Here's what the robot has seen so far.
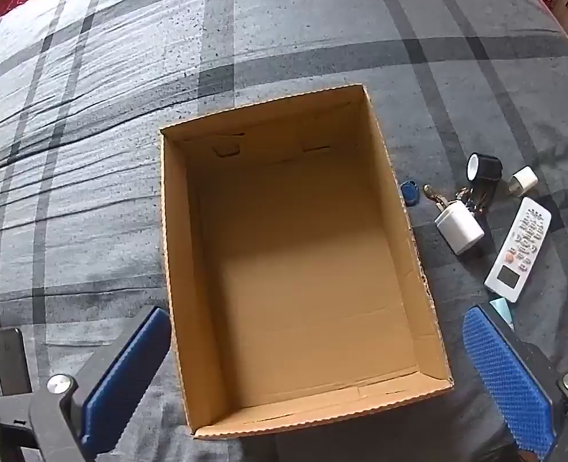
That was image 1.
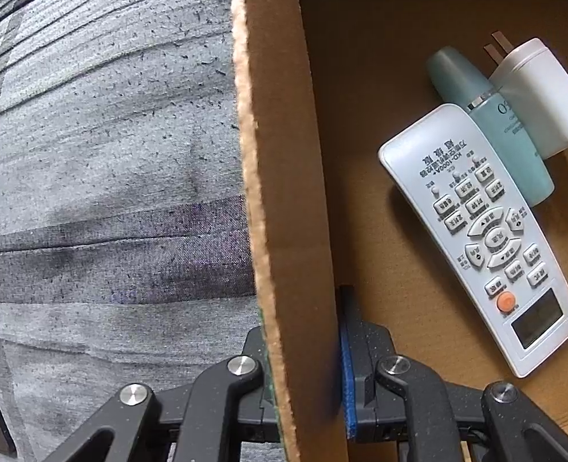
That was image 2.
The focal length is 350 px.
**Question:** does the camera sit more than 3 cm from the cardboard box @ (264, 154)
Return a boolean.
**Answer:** true

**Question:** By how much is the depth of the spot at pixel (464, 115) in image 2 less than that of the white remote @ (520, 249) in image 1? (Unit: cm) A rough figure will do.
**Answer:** 22 cm

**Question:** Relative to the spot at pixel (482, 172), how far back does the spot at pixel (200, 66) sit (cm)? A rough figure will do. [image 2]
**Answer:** 5 cm

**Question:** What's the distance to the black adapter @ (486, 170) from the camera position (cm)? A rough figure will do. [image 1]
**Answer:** 37 cm

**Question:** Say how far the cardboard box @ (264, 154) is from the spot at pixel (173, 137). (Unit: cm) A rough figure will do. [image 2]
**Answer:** 14 cm

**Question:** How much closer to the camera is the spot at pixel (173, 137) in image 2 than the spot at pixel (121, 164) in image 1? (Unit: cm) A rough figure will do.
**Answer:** 28 cm

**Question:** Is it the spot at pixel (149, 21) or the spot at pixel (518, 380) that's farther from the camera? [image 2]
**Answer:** the spot at pixel (149, 21)

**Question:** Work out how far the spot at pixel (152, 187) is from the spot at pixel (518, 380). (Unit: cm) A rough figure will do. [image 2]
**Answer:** 23 cm

